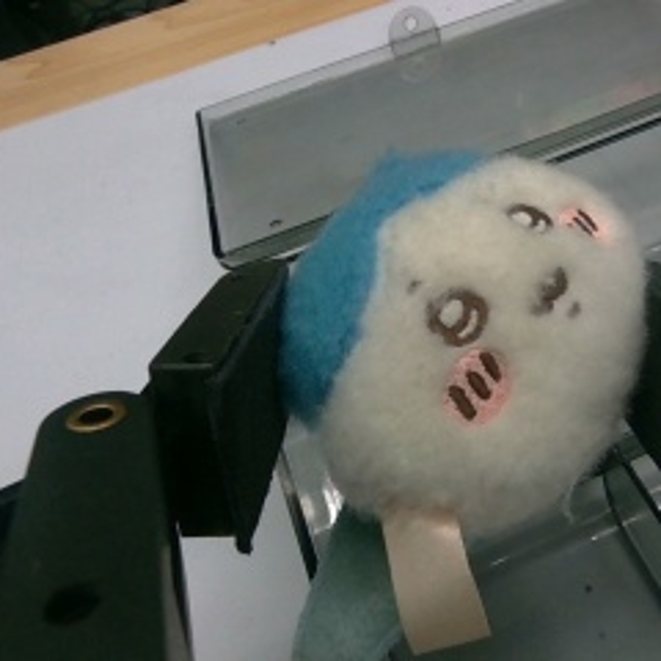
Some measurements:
(1) A horizontal line sweeps up the photo from the bottom edge. Which of the paper tag near (433, 579) or the small round plush toy near (475, 337) does it touch first?
Solution: the paper tag
(2) To push the small round plush toy near (475, 337) off the nearer of the photo's left and right edges, which side of it do I poke, right or left?
Solution: left
(3) If the robot shifts sideways to the camera's left, does it go away from or toward the paper tag near (433, 579)?
Solution: away from
